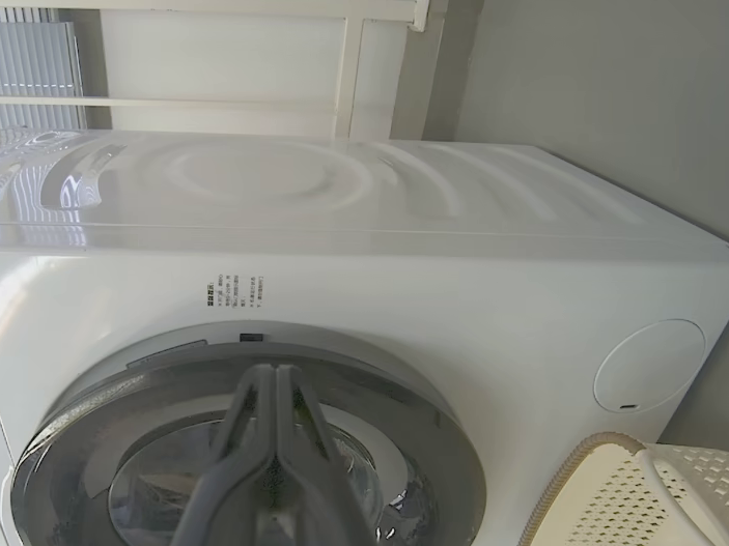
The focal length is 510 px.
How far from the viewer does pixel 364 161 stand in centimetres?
65.0

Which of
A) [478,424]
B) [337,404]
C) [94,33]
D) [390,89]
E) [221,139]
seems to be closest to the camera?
[337,404]

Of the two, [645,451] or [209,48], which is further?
[209,48]

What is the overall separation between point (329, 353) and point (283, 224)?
0.12 m

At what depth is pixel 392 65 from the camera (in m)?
1.18

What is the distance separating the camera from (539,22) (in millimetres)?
881

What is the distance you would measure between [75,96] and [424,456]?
1064 millimetres

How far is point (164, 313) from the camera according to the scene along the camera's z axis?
399 millimetres

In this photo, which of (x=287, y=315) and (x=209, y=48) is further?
(x=209, y=48)

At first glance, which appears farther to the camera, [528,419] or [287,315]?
[528,419]

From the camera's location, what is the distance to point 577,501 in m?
0.56

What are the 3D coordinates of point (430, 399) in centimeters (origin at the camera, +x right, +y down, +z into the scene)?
(5.4, 10.5, 43.2)

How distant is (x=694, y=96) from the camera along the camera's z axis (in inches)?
23.73

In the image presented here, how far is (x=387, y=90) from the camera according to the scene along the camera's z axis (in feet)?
3.95

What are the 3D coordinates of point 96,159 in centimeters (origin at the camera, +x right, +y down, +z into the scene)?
(-31.0, -13.6, 55.2)

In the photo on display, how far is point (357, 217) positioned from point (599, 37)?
19.40 inches

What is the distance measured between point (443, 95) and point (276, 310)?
81.0cm

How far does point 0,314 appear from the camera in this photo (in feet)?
1.20

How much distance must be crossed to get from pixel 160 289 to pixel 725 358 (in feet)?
1.75

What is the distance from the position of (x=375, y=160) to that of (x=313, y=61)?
577mm

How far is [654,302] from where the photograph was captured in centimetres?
48.7

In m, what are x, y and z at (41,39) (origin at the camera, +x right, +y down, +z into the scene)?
(-0.679, -0.505, 0.981)

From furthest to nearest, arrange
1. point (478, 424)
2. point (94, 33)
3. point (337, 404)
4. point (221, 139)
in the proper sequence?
point (94, 33), point (221, 139), point (478, 424), point (337, 404)
